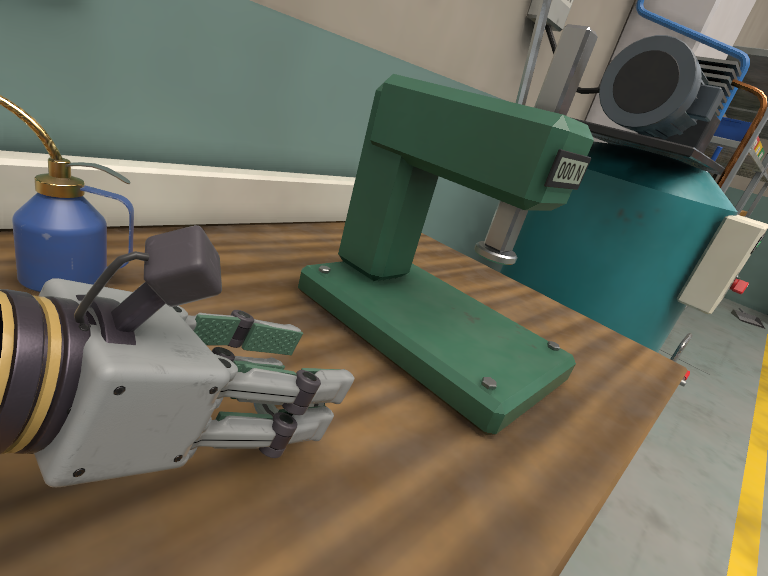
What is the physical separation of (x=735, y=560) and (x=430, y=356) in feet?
5.950

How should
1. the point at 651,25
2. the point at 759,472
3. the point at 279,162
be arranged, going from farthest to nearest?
the point at 759,472, the point at 651,25, the point at 279,162

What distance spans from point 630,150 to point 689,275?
350 mm

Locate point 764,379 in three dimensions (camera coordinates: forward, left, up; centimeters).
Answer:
(314.4, -275.7, -66.3)

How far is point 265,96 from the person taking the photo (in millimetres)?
739

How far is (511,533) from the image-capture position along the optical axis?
32.3cm

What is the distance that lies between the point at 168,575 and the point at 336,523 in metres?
0.102

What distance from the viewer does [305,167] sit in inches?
33.98

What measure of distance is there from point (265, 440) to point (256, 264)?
420 millimetres

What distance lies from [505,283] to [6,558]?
30.36 inches

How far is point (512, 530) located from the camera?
326 mm

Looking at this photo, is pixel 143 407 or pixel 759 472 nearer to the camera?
pixel 143 407

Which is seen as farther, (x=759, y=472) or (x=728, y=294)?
(x=728, y=294)

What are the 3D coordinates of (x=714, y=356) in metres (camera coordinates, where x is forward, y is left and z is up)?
(3.309, -2.521, -0.522)

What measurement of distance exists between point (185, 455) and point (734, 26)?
7.381 ft

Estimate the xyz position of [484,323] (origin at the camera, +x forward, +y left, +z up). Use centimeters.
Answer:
(55.3, -12.8, -4.5)

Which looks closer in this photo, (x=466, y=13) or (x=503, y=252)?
(x=503, y=252)

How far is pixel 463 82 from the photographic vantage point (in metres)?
1.086

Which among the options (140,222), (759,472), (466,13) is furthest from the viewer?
(759,472)

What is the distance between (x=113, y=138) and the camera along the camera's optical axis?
611mm

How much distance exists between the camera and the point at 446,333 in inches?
19.70

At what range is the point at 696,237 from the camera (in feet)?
3.409

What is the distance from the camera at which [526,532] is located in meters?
0.328
